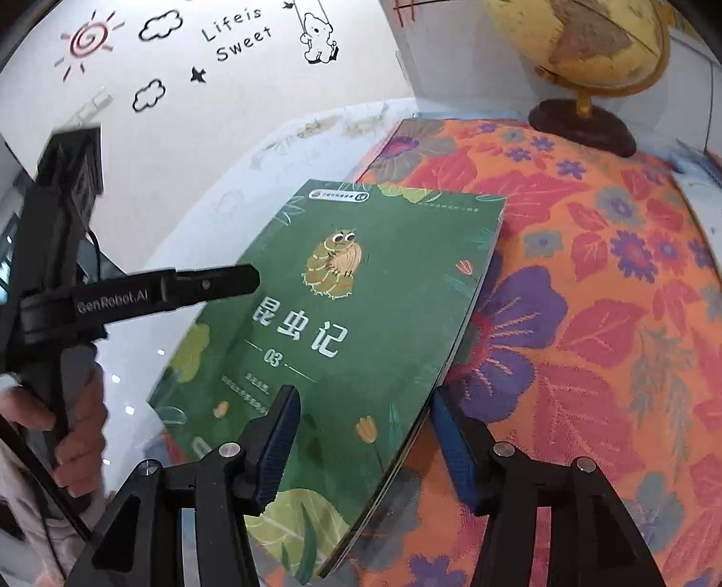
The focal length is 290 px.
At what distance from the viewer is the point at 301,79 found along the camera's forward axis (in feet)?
4.615

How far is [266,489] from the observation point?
0.066 m

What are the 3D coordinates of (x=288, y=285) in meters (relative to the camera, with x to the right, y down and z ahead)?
(-0.044, -0.005, 0.173)

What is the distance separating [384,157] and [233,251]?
0.604ft

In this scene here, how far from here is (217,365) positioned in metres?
0.157

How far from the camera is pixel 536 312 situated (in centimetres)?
13.1

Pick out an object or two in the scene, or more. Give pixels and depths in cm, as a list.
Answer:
- flowered cloth [596,338]: 11.0 cm
- green book [358,323]: 14.3 cm

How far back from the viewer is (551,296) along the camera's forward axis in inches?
5.20

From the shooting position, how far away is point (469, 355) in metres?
0.132

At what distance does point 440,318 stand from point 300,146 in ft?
1.326

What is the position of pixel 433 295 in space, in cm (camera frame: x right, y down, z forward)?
(3.5, 0.1, 13.8)

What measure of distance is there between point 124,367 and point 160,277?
23.9cm

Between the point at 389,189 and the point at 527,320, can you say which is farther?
the point at 389,189

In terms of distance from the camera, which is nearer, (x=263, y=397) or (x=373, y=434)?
(x=373, y=434)

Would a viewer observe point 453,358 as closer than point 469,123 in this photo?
Yes

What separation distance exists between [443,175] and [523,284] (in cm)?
12.1

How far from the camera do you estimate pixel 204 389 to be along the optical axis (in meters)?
0.150

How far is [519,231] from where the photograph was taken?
0.163m
